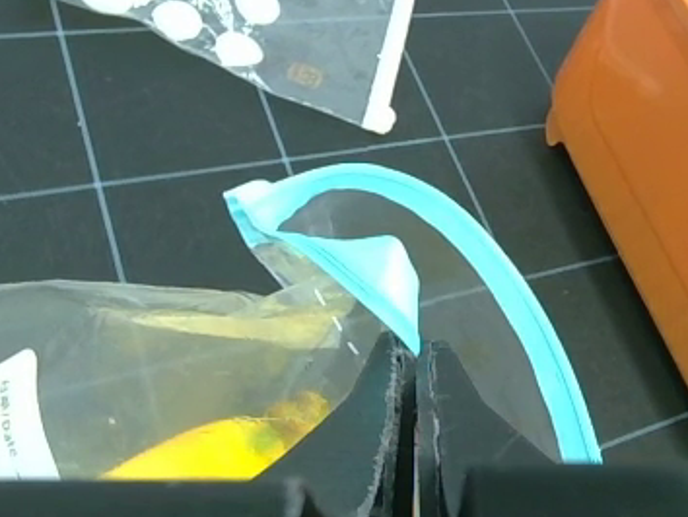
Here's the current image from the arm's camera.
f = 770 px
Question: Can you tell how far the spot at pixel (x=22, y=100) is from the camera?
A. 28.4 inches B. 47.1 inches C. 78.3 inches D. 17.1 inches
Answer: D

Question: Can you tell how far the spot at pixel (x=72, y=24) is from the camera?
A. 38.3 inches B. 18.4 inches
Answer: B

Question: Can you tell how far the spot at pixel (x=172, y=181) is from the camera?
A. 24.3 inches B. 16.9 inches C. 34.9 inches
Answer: B

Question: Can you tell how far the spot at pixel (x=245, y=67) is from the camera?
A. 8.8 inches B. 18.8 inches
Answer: B

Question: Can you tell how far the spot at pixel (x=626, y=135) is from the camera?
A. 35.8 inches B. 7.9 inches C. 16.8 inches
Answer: C

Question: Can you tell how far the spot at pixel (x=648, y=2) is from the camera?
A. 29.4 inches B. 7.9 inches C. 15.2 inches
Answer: C

